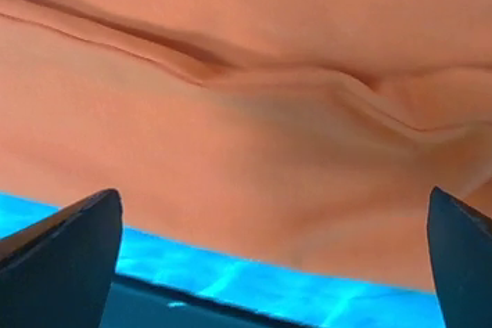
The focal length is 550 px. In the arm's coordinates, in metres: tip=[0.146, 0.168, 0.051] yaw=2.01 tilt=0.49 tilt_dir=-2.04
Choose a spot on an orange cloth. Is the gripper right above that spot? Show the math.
Orange cloth: at (272, 22)
Where the gripper would land: (308, 145)
Gap right in the image ~ -0.012 m
Gap up in the image ~ 0.040 m
Image right, in the arm's axes = (cos(yaw), sin(yaw)) = (cos(2.01), sin(2.01)) = (-0.425, 0.905)
Image up, in the arm's axes = (-sin(yaw), cos(yaw)) = (-0.905, -0.425)
Move = gap right * image right + gap up * image up = -0.012 * (-0.425, 0.905) + 0.040 * (-0.905, -0.425) = (-0.031, -0.028) m
Target = tip + move = (0.146, 0.168) + (-0.031, -0.028) = (0.115, 0.140) m
Distance to move = sqrt((-0.031)**2 + (-0.028)**2) = 0.042 m
Lined up (within 0.02 m)? 0.042 >= 0.02, so no
